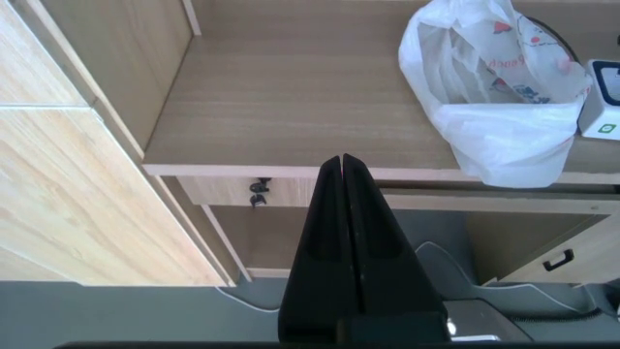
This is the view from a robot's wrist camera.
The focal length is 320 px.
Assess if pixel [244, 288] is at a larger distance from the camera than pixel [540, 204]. yes
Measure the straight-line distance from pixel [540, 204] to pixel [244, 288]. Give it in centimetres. ~87.6cm
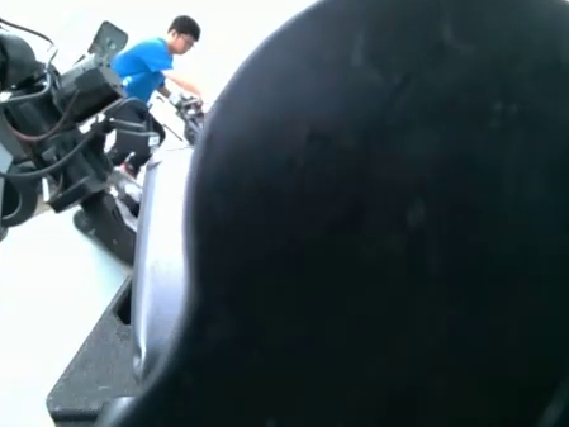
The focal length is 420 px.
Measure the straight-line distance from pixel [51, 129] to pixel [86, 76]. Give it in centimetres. ~6.9cm
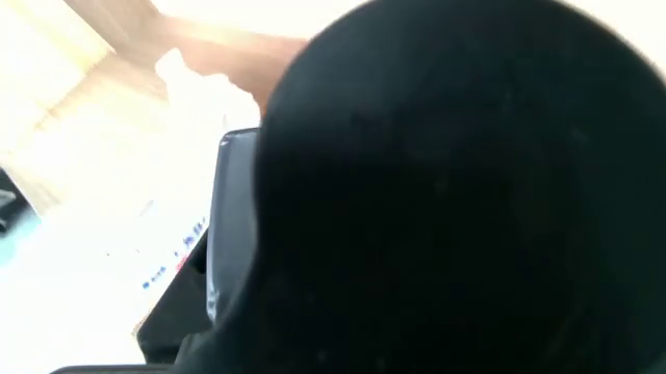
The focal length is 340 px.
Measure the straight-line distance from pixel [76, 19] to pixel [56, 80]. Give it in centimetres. ~13.8cm
